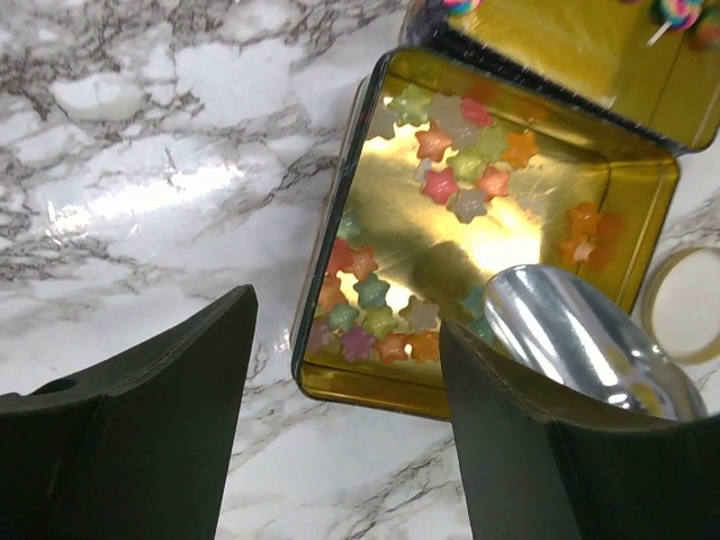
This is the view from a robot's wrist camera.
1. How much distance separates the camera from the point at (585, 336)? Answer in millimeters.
206mm
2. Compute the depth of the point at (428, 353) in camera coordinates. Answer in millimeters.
267mm
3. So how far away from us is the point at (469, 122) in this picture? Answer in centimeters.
24.3cm
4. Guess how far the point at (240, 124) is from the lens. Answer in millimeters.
232mm
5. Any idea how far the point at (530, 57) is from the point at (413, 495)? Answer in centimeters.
28.6cm
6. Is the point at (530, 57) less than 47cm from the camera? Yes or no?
yes
